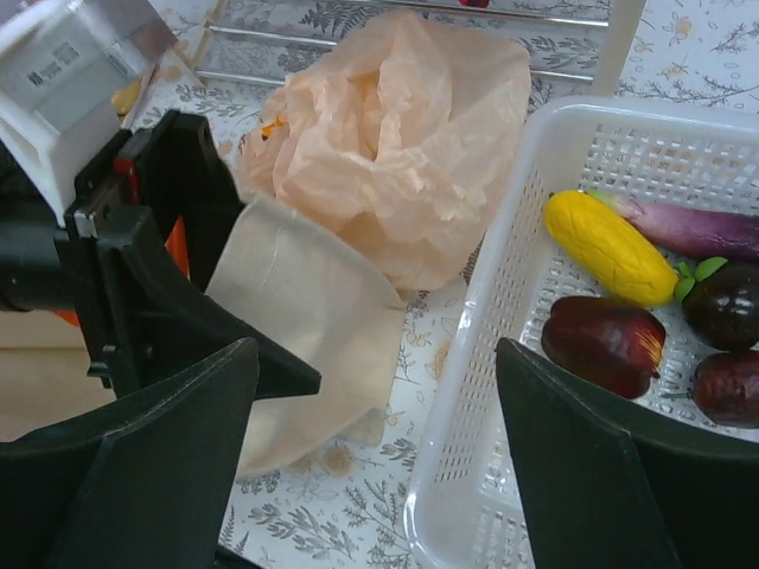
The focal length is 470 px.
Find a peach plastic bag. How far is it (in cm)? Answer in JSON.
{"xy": [391, 142], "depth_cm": 30.7}
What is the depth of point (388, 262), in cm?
36.6
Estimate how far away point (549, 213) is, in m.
0.381
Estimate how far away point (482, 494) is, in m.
0.384
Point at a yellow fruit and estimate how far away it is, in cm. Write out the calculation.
Pixel: (594, 236)
Opposite edges: (551, 197), (668, 301)
Size in pixels = sqrt((668 - 551)^2 + (301 - 197)^2) = 157 px
Physical size ≈ 11.9 cm
Depth = focal length * physical size / size in pixels = 470 * 11.9 / 157 = 35.6 cm
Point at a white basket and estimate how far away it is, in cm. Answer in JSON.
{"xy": [659, 151], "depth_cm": 33.9}
